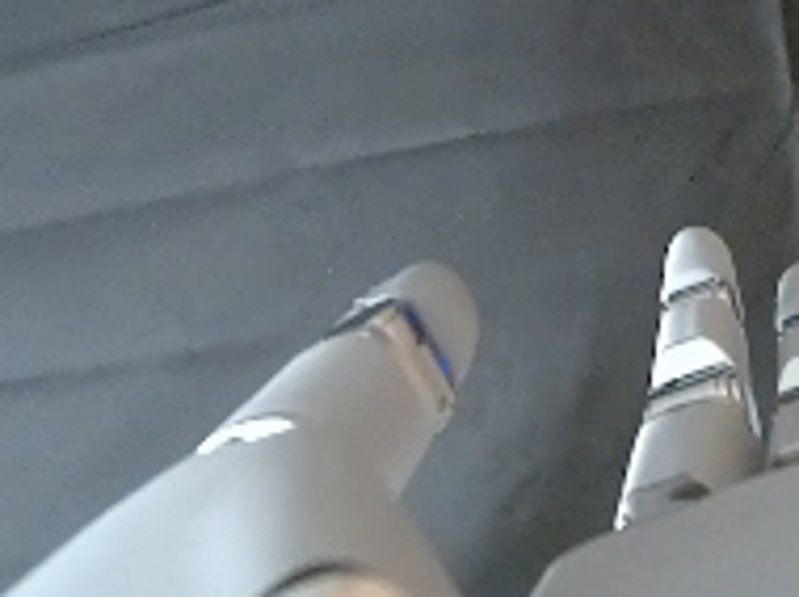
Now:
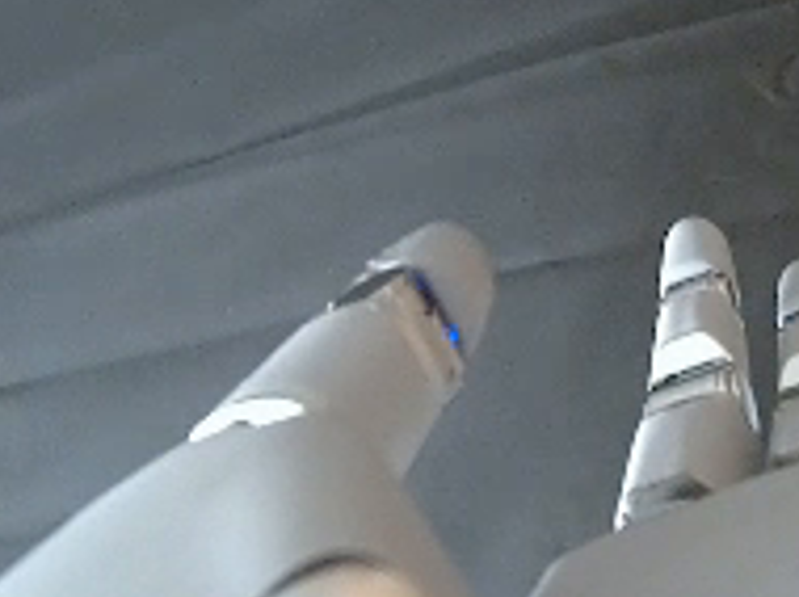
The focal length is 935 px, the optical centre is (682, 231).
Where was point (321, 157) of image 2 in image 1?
[244, 28]
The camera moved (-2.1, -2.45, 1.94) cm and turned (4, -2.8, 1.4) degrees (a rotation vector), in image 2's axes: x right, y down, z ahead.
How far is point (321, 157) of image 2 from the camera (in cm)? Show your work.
In image 1: (244, 28)
Lens distortion: small, but non-square pixels can throw off triangulation
Depth by eye ≈ 54.7 cm
